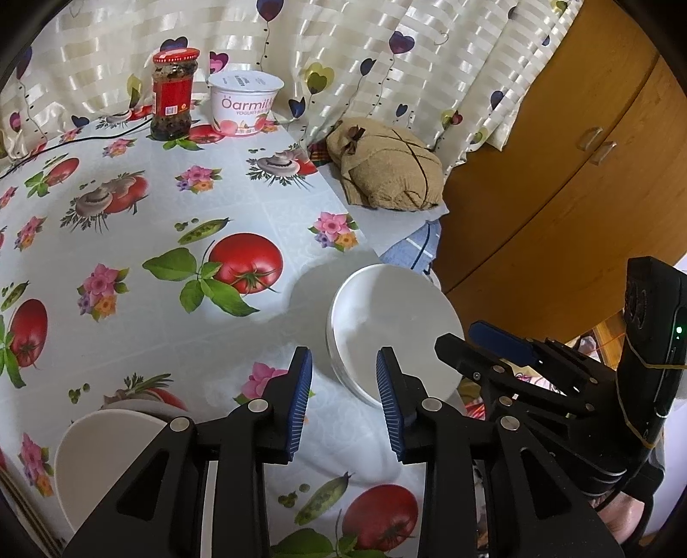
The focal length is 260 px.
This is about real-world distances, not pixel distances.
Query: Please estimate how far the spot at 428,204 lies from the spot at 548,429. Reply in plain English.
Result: The vector from the spot at 428,204 to the spot at 548,429 has a length of 0.55 meters.
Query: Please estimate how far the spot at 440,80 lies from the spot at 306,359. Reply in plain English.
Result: The vector from the spot at 440,80 to the spot at 306,359 has a length of 0.78 meters.
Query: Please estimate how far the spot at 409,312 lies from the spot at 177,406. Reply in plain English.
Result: The vector from the spot at 409,312 to the spot at 177,406 has a length of 0.19 meters.
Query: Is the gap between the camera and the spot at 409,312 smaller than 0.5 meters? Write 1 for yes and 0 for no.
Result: 1
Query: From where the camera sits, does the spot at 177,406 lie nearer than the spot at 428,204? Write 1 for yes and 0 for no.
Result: 1
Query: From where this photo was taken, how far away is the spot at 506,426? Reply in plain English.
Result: The distance from the camera to the spot at 506,426 is 0.06 meters.
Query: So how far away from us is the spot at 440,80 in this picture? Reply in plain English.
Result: The spot at 440,80 has a depth from the camera of 0.52 meters.
